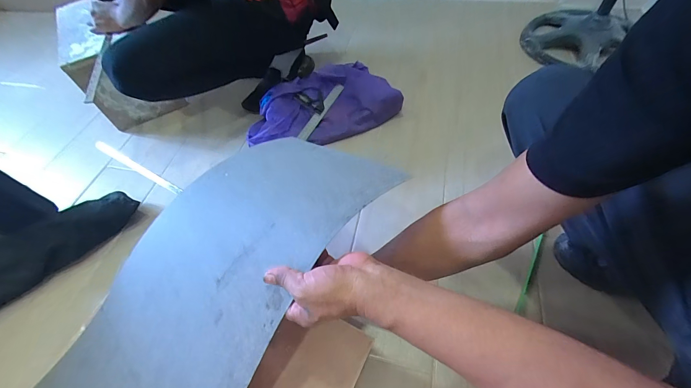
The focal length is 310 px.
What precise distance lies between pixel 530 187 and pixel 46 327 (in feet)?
3.050

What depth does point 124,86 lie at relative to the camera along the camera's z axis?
0.693 m

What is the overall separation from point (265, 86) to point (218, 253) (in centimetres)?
68.1

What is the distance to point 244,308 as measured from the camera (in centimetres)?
39.1

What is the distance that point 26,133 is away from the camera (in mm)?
1176

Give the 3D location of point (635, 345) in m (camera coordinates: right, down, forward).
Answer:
(0.518, 0.271, 0.546)

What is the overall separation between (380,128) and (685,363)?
75.6 centimetres

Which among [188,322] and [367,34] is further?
[367,34]

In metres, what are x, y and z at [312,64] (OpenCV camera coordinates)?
(-0.114, -0.444, 1.046)

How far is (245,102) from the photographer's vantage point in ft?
3.318

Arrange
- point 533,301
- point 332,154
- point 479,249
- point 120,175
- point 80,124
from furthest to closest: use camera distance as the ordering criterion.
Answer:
point 80,124 > point 120,175 > point 533,301 > point 332,154 > point 479,249

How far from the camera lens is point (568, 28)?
3.296 feet

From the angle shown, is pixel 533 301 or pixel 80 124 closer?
pixel 533 301

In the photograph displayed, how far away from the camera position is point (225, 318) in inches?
16.02

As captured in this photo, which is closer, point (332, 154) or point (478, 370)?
point (478, 370)

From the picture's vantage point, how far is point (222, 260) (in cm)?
44.0

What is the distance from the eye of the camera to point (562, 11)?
1.081m

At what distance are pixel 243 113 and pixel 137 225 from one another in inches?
17.81

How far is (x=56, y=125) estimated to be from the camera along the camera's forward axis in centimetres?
118.1

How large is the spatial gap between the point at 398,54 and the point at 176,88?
0.747m

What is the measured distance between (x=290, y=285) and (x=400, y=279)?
0.118 m

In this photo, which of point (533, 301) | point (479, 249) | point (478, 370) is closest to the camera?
point (478, 370)

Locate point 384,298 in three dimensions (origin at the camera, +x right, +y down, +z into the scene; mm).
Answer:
(38, 102, 297)
